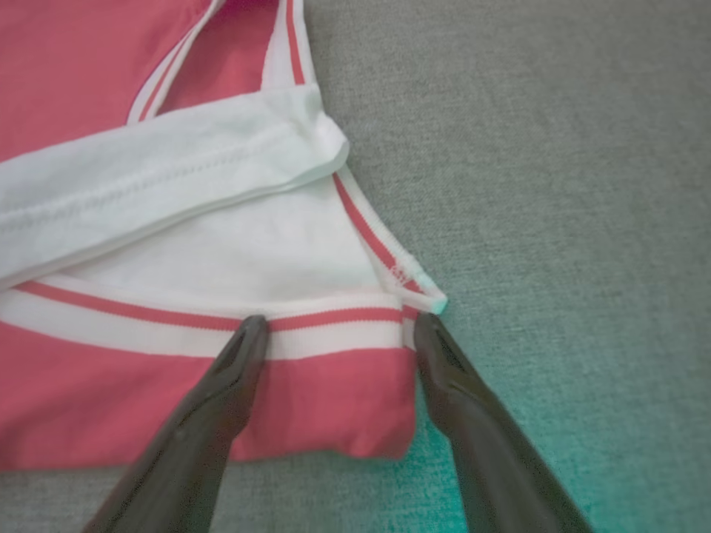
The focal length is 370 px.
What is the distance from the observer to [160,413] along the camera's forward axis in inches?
3.63

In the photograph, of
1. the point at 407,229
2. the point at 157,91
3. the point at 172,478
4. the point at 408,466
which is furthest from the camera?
the point at 157,91

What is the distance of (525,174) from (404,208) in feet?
0.13

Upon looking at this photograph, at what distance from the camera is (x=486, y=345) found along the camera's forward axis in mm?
100

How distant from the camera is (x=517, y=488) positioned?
0.189ft

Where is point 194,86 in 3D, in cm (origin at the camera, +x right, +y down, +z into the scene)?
(-6.3, -7.0, 14.2)

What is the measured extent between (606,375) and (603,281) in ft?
0.09

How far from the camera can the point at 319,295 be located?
4.11 inches

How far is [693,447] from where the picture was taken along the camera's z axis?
8.9 centimetres

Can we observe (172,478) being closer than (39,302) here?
Yes

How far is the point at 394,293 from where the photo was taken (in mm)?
106

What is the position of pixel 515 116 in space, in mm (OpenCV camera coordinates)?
(55, -51, 132)

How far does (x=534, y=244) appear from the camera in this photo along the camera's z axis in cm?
11.2

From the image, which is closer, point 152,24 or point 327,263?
point 327,263

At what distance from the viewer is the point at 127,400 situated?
0.309 ft

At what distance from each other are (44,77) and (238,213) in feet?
0.43

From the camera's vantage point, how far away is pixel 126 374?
0.315 feet

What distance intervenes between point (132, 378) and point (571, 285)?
0.415ft

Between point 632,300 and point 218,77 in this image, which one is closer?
point 632,300

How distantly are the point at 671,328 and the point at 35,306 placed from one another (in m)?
0.18

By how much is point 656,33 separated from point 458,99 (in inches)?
3.49

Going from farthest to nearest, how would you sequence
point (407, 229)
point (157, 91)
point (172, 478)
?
point (157, 91), point (407, 229), point (172, 478)

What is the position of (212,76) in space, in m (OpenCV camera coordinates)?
(-0.056, -0.074, 0.145)
